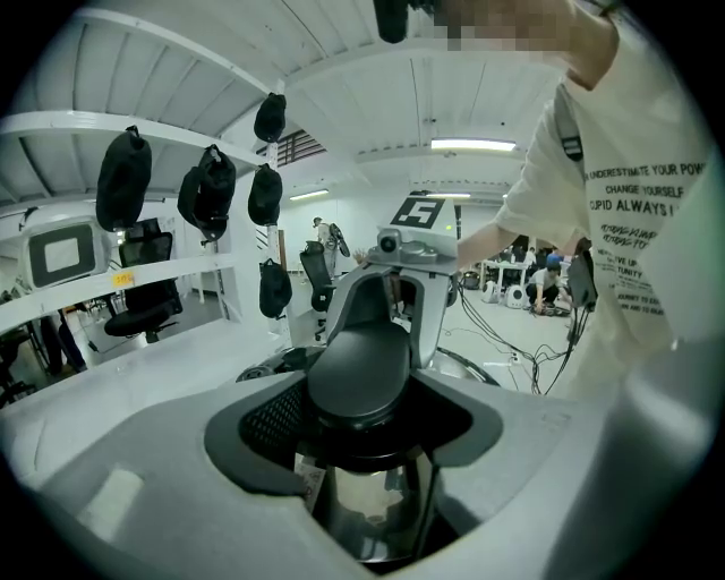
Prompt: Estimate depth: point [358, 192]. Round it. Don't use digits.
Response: four hundred seventeen centimetres

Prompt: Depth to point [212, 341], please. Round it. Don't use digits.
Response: seventy-one centimetres

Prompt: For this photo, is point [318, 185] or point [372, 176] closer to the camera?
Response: point [372, 176]

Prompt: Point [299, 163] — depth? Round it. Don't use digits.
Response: three hundred twenty-four centimetres

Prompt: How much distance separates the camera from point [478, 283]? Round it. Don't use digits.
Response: three hundred fifty-five centimetres

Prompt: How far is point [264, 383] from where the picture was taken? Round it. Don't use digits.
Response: eight centimetres

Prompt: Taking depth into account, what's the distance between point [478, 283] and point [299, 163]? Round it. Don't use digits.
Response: four hundred ninety-five centimetres

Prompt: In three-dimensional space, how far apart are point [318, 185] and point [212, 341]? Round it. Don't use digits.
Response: four hundred sixty-seven centimetres

